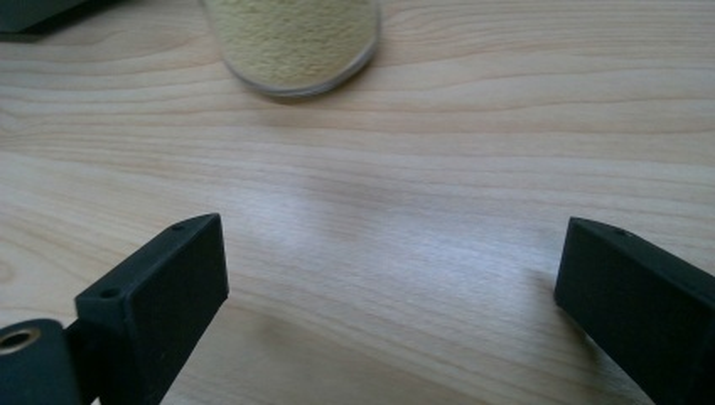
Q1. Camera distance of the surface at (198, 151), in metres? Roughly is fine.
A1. 0.15

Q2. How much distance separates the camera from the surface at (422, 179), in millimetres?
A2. 129

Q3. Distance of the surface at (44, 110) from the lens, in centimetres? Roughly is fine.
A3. 18

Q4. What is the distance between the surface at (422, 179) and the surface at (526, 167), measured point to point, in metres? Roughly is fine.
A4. 0.04

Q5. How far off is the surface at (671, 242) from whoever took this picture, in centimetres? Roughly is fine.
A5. 11

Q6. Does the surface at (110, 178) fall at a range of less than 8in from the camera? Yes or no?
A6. yes

